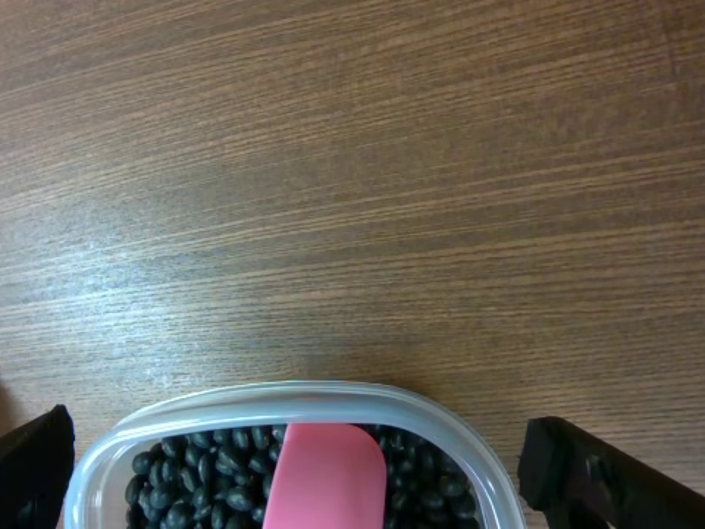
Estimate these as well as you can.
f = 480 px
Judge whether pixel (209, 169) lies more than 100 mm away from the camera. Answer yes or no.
yes
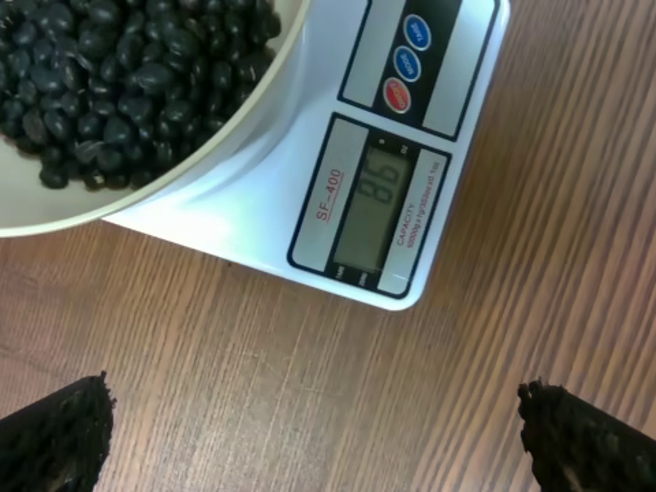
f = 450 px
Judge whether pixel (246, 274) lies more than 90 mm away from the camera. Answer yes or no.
yes
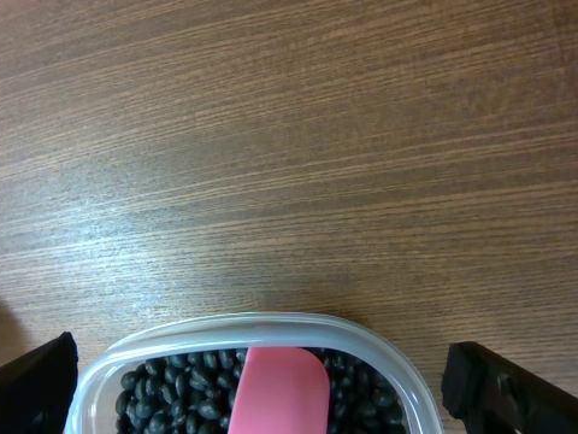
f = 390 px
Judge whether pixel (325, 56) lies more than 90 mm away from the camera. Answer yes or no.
yes
